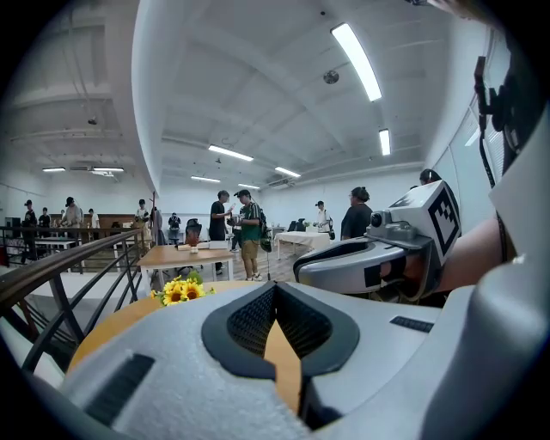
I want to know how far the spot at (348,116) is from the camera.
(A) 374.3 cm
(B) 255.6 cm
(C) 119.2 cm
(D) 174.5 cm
B
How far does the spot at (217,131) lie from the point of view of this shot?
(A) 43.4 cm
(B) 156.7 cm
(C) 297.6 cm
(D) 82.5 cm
C
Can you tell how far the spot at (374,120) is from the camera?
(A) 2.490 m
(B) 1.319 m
A
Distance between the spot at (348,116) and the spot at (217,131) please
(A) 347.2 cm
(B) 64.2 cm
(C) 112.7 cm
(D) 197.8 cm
A
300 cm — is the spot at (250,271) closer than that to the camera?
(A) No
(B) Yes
B
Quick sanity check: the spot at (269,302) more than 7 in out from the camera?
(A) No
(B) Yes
A
